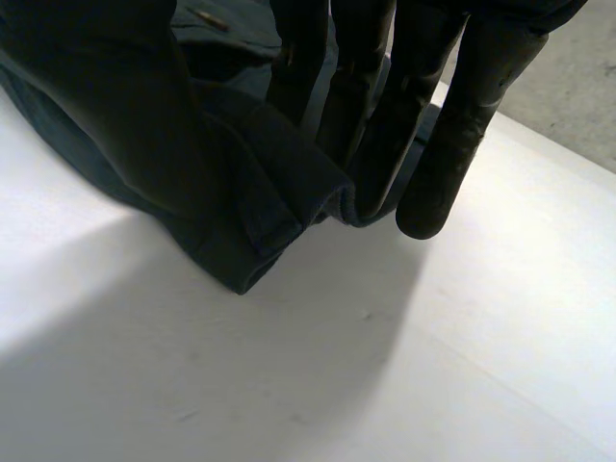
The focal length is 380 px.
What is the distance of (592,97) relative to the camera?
511 mm

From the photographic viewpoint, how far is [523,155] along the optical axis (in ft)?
1.501

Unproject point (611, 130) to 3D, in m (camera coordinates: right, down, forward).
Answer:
(0.422, -0.134, 0.516)

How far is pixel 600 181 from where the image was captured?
0.487 metres

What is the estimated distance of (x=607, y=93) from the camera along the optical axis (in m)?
0.502

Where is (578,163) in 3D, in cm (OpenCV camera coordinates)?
(37.4, -8.8, 51.2)

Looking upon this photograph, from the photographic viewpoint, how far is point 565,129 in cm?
53.9

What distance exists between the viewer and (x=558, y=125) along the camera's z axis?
0.540 m

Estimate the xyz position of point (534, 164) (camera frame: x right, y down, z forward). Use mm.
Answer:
(273, -76, 446)

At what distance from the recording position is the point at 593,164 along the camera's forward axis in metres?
0.533

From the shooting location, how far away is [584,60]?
49.8cm

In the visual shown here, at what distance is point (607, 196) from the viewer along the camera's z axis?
45.4cm

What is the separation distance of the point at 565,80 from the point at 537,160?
15.3 centimetres
